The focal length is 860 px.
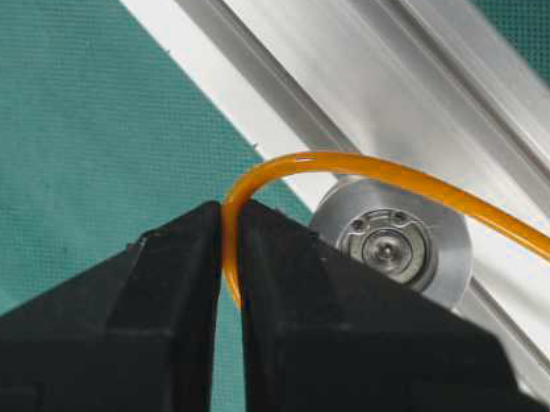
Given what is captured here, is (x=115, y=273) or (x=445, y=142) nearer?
(x=115, y=273)

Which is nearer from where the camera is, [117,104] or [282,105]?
[282,105]

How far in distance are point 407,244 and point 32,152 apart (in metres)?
0.120

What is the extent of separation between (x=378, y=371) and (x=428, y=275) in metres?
0.083

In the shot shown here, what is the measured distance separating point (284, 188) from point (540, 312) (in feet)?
0.222

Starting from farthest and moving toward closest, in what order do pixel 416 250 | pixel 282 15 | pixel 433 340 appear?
pixel 282 15 > pixel 416 250 > pixel 433 340

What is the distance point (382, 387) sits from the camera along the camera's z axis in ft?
0.249

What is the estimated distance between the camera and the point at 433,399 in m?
0.075

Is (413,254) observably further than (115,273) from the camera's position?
Yes

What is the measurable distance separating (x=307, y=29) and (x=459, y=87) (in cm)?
3.5

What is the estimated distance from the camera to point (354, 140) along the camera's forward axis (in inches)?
7.43

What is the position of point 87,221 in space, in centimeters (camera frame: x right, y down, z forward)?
(-5.2, 0.4, 23.7)

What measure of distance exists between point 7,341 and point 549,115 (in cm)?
13.5

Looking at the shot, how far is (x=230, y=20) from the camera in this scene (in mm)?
189

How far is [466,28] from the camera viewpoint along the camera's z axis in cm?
17.9

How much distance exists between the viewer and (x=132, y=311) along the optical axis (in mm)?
90

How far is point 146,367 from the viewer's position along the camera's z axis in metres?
0.075

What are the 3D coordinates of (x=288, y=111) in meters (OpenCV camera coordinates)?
(0.003, -0.021, 0.192)

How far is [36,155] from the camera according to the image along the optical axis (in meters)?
0.233

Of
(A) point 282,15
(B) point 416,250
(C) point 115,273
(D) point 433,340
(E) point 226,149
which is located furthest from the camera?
(E) point 226,149

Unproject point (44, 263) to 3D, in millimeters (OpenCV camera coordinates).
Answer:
(-66, 17, 243)

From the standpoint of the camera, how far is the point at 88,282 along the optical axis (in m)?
0.100

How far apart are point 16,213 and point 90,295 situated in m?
0.154
